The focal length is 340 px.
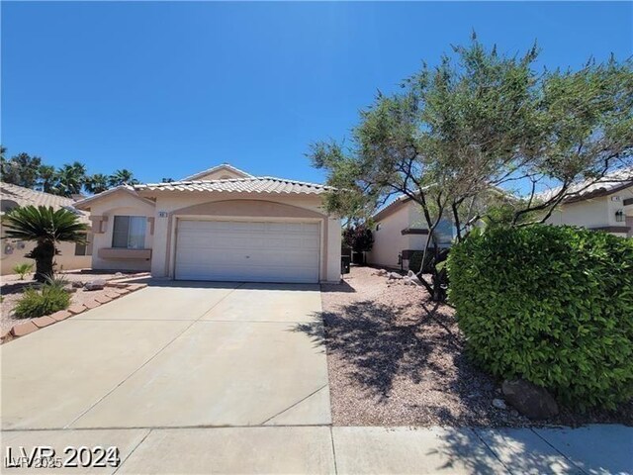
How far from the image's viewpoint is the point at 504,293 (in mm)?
4250

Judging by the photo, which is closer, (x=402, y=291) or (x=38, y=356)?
(x=38, y=356)

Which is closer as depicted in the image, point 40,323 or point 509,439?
point 509,439

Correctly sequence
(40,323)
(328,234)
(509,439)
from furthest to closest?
1. (328,234)
2. (40,323)
3. (509,439)

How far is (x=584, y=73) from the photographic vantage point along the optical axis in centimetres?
560

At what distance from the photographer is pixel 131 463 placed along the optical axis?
9.57 feet

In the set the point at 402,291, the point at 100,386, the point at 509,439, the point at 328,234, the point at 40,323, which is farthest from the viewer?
the point at 328,234

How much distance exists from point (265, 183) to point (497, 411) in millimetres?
11788

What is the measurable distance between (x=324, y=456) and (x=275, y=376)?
5.65ft

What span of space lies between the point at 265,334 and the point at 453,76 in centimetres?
597

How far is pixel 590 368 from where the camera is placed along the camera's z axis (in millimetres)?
3746

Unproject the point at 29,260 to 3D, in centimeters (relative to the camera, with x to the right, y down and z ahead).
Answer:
(-1460, 118, 1708)

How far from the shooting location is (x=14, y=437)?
3273 mm

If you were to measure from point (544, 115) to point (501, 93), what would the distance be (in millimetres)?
719

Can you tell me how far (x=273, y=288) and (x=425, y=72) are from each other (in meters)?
7.47

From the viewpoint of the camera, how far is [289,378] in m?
4.62

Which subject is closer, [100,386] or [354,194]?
[100,386]

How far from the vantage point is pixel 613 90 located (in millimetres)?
5711

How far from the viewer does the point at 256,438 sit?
3.30m

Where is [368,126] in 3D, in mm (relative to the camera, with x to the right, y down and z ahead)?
(1085, -2325, 7023)

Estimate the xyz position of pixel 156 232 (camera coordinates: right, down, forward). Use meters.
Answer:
(-5.96, -0.20, 12.53)

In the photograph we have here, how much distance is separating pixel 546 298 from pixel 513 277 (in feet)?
1.34

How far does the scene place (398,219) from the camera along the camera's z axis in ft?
59.4
